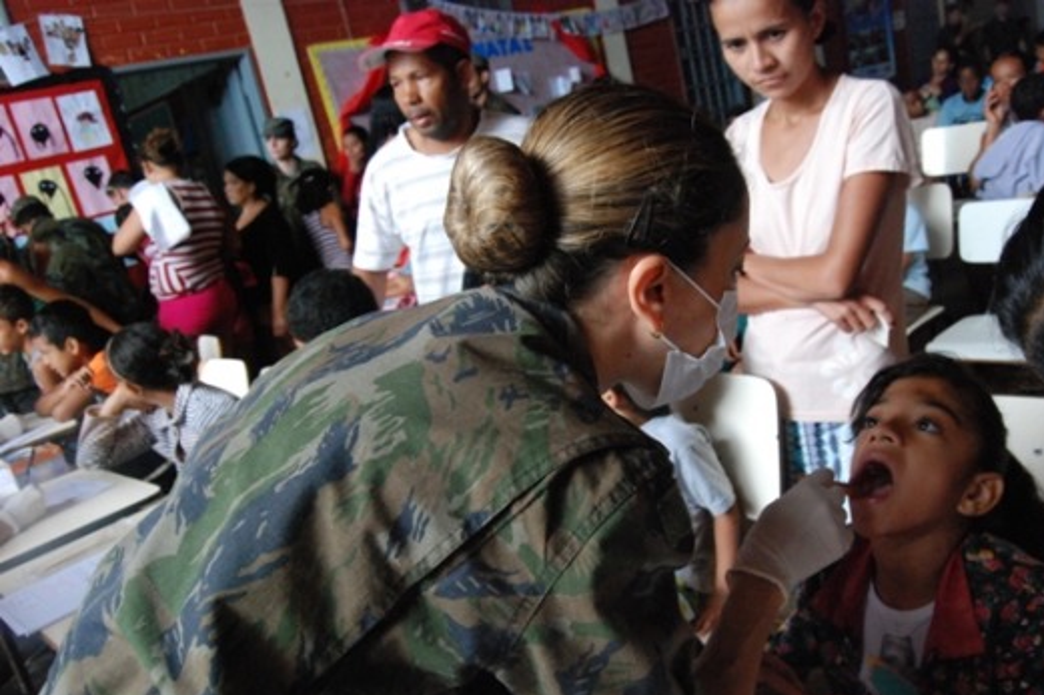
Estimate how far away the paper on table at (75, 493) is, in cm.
267.4
